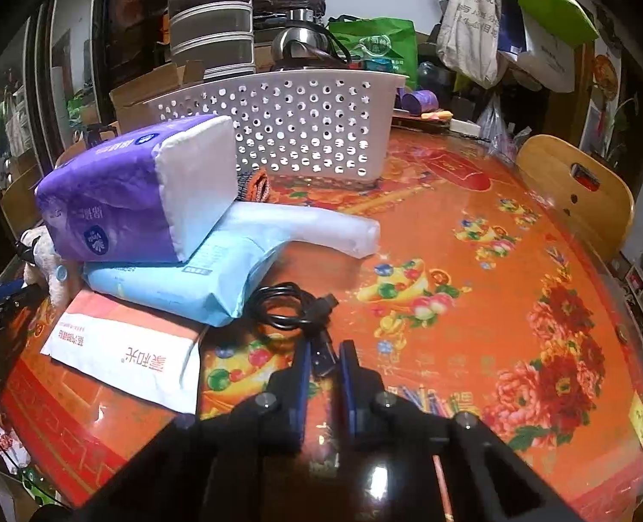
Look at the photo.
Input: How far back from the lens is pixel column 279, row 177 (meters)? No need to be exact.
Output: 0.29 meters
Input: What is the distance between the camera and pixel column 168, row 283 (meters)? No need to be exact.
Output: 0.11 meters
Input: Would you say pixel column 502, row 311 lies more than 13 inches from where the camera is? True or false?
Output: False
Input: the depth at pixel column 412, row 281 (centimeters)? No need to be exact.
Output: 17 centimeters
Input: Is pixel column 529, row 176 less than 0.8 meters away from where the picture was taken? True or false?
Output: True
